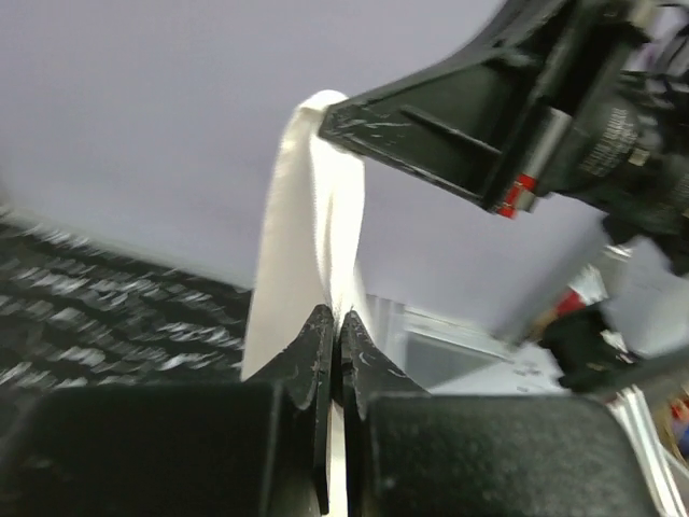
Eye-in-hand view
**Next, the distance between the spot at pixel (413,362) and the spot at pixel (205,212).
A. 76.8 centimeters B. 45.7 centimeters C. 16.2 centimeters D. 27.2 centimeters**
B.

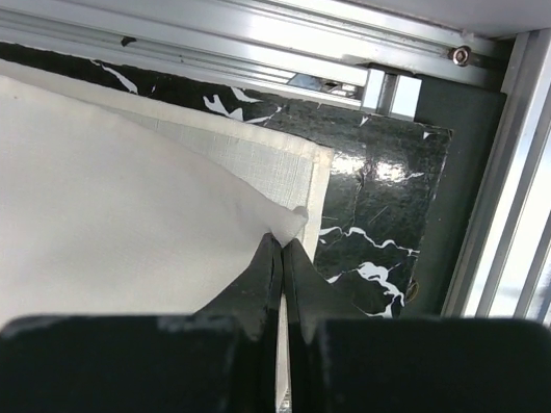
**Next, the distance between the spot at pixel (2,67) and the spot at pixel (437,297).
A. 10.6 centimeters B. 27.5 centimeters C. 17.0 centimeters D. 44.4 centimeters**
B.

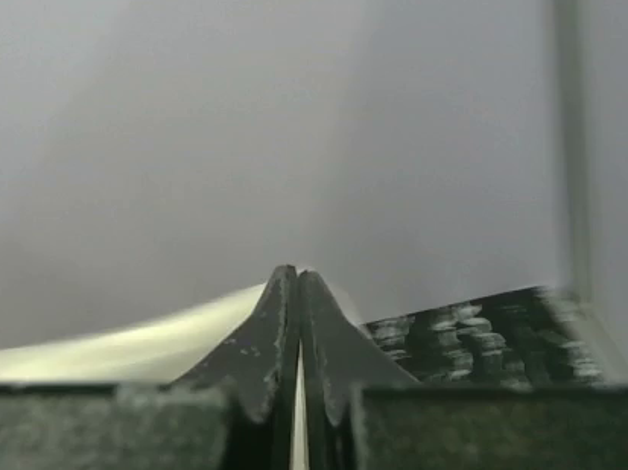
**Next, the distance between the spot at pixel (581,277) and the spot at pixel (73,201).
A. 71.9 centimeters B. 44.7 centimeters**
A.

